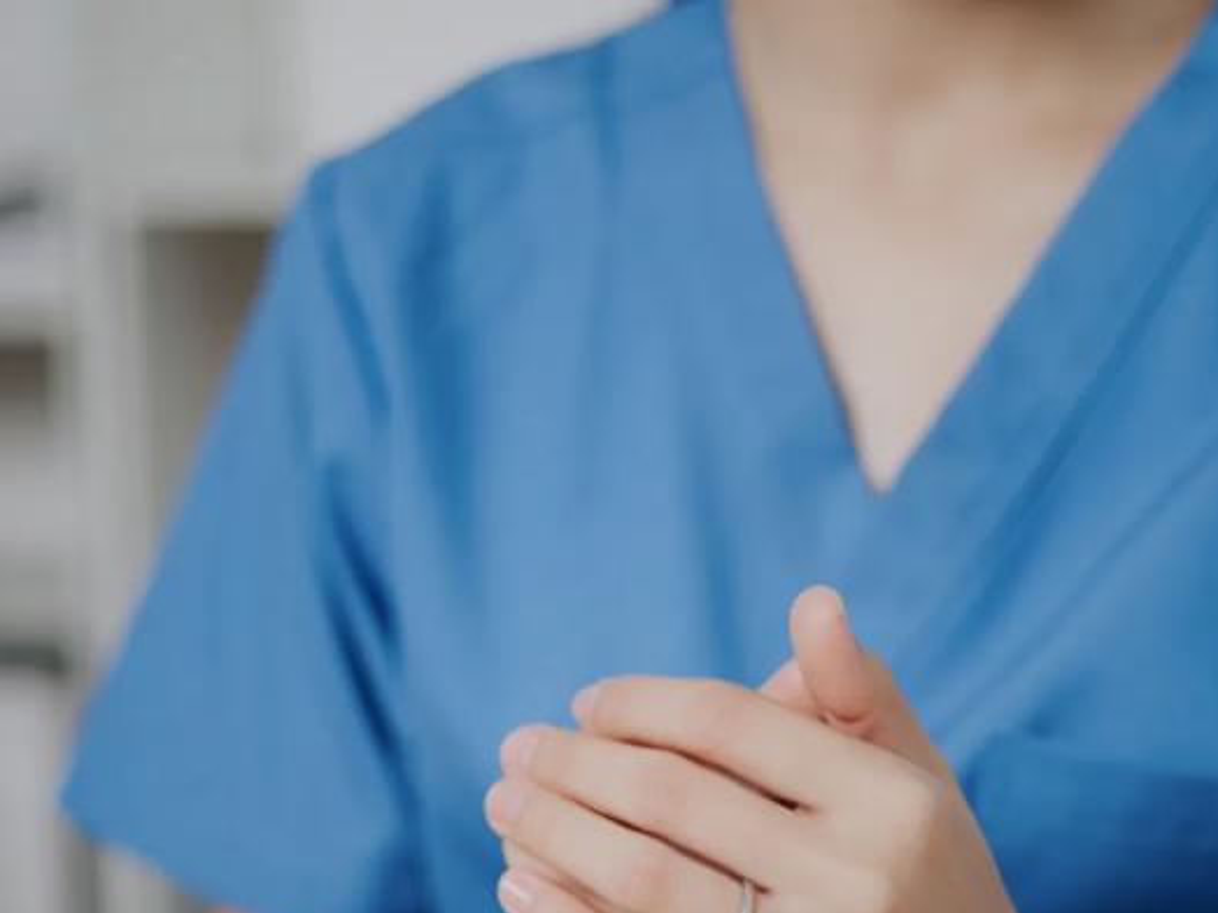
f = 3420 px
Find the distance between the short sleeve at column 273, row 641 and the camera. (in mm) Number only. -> 1008
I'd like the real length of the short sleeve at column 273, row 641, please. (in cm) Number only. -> 21.8
